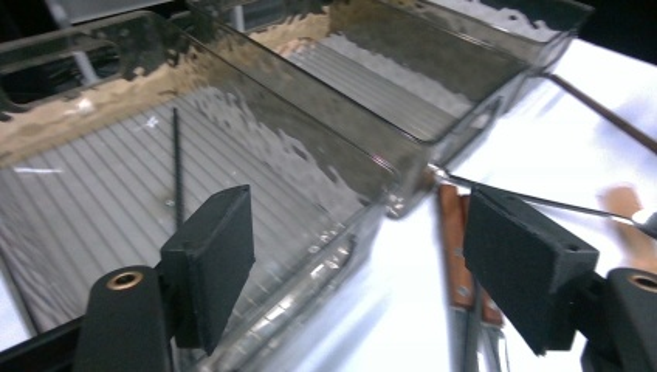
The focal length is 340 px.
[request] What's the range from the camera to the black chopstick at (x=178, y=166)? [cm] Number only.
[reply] 26.4
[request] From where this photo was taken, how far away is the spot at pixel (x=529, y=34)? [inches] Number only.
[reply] 16.0
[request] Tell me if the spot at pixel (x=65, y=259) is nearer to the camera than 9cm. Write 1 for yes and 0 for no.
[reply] 0
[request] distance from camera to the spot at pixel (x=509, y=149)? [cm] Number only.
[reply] 31.4
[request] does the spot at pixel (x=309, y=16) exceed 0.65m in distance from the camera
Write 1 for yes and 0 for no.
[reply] 0
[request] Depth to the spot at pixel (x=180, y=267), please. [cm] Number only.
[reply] 6.6
